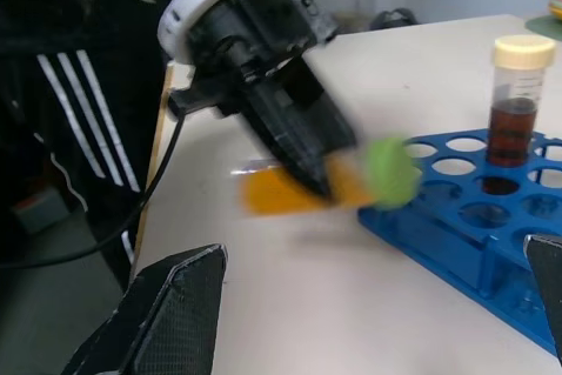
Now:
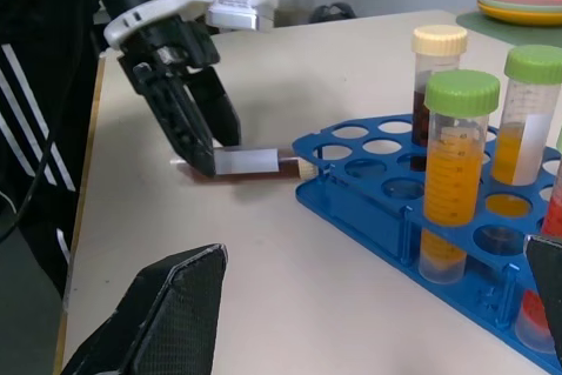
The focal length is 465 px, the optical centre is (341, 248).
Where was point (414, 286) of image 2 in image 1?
[487, 319]
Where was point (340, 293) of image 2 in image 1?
[406, 323]
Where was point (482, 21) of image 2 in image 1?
[554, 26]
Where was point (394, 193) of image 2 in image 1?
[468, 216]
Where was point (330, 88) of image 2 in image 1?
[394, 98]
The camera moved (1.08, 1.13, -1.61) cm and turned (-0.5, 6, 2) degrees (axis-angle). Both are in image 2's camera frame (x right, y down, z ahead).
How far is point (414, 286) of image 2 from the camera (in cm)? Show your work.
In image 1: (487, 319)
Lens distortion: small
Without the rotation = (487, 319) rotated by (0.5, -6, -2) degrees = (437, 309)
Disparity in x = 437 - 414 = 23 px
Pixels from centre = 437 - 341 = 96 px
Depth = (focal length · move right - pixels from centre · move ahead) / disparity = (465 · 1.08 - 96 · (-1.61)) / 23 = (502.2 - (-154.56)) / 23 = 656.76 / 23 = 28.6 cm
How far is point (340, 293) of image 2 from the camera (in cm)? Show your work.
In image 1: (406, 323)
Lens distortion: small
Without the rotation = (406, 323) rotated by (0.5, -6, -2) degrees = (359, 317)
Disparity in y = 317 - 293 = 24 px
Pixels from centre = 317 - 248 = 69 px
Depth = (focal length · move down - pixels from centre · move ahead) / disparity = (465 · 1.13 - 69 · (-1.61)) / 24 = (525.45 - (-111.09)) / 24 = 636.54 / 24 = 26.5 cm
